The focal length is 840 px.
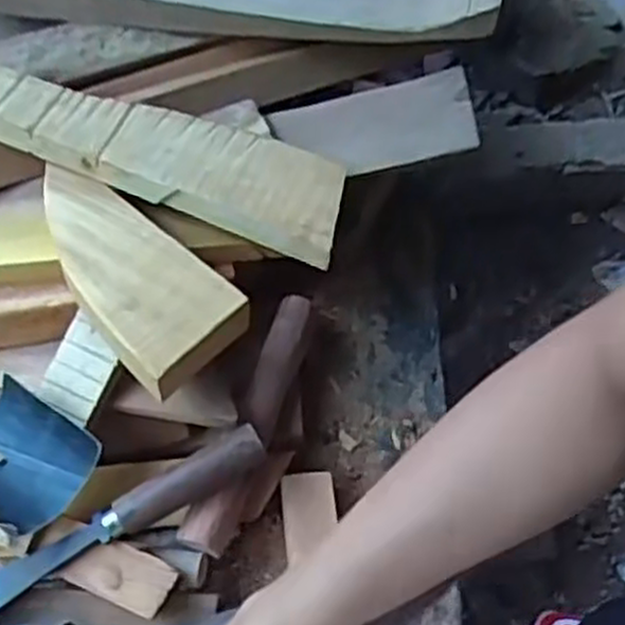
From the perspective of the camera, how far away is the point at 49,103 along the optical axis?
0.698 m

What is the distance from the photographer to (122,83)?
30.79 inches

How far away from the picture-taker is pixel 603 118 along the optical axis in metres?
1.672

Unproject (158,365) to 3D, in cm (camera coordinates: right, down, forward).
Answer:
(-11.0, 3.9, 59.6)

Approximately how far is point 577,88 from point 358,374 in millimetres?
1191

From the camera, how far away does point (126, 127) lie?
695 millimetres

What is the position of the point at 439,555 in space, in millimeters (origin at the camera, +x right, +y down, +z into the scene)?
(55, 106, 358)

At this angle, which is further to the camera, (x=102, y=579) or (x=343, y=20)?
(x=343, y=20)

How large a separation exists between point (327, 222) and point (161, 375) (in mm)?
184

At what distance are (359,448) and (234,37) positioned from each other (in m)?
0.369

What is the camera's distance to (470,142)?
770 millimetres

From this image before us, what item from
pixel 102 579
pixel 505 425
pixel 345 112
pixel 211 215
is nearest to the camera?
pixel 505 425

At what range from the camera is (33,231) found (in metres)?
0.702

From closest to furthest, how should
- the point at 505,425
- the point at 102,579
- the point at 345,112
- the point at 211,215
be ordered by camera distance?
the point at 505,425, the point at 102,579, the point at 211,215, the point at 345,112

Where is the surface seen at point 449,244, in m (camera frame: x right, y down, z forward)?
(0.240, -0.112, 1.554)

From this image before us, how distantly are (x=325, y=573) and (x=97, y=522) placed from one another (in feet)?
1.091

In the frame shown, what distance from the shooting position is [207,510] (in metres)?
0.635

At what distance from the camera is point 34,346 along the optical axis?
2.324ft

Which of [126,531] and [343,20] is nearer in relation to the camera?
[126,531]

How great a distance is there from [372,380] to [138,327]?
25.1 cm

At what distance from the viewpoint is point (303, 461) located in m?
0.727

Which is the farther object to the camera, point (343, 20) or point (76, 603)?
point (343, 20)

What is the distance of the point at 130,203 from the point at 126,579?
29.5cm
